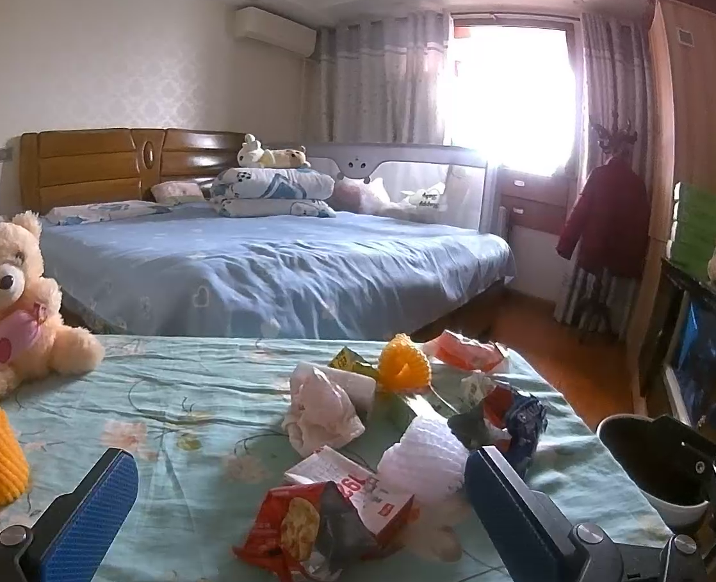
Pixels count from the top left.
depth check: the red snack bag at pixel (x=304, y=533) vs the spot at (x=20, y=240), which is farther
I think the spot at (x=20, y=240).
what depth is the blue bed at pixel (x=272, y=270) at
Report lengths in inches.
The blue bed at pixel (x=272, y=270) sits about 28.4 in away.
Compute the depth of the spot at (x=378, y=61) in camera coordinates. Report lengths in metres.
Roughly 2.907 m.
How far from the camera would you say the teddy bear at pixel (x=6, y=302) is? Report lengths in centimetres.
30.5 cm.
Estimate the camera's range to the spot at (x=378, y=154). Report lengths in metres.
Around 2.366 m.
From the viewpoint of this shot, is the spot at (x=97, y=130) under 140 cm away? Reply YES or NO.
NO.
